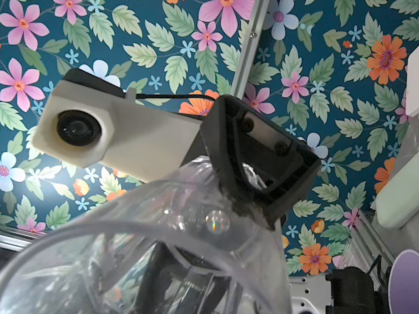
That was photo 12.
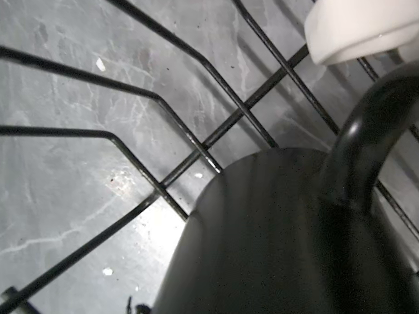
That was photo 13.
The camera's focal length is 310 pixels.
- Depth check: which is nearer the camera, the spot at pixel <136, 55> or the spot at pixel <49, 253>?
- The spot at pixel <136, 55>
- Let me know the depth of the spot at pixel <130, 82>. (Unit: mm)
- 168 millimetres
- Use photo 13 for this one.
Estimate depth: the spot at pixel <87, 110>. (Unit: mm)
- 176 millimetres
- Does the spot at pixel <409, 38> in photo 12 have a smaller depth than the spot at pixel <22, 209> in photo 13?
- No
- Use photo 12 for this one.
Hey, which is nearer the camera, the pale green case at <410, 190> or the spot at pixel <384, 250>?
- The pale green case at <410, 190>
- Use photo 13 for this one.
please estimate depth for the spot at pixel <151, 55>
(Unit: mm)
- 163 millimetres
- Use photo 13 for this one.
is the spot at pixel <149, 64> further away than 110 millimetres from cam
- Yes
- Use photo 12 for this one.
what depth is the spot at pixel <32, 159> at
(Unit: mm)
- 834 millimetres
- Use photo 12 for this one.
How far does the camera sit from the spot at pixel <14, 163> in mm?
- 845 millimetres
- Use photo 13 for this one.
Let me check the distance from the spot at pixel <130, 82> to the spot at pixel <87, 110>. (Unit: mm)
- 27 millimetres
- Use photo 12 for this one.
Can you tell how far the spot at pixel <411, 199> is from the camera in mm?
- 461 millimetres
